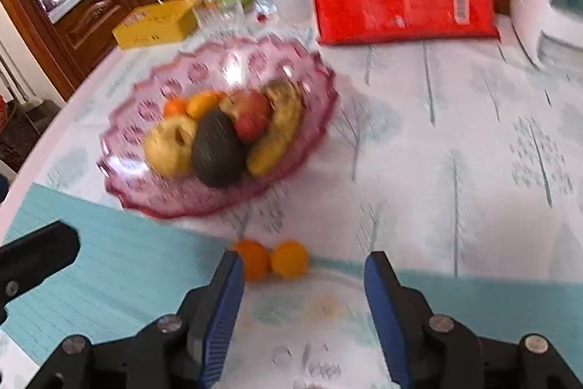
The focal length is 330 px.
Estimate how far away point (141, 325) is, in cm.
27.9
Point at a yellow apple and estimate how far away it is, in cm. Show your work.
Position in the image: (169, 146)
Edges: (165, 179), (171, 115)
Span in pixels = sqrt((171 - 165)^2 + (179 - 115)^2) = 64 px
True span: about 6.9 cm
Distance from the camera = focal length * true span / span in pixels = 330 * 6.9 / 64 = 35.6 cm
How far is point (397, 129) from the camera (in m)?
0.376
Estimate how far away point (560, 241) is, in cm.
26.4
